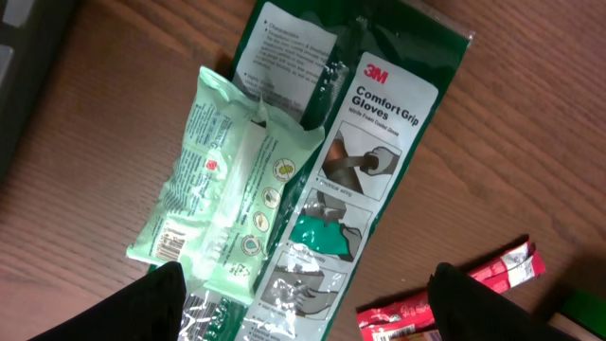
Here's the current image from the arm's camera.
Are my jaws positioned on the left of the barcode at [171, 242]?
no
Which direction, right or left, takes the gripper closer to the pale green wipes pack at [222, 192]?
left
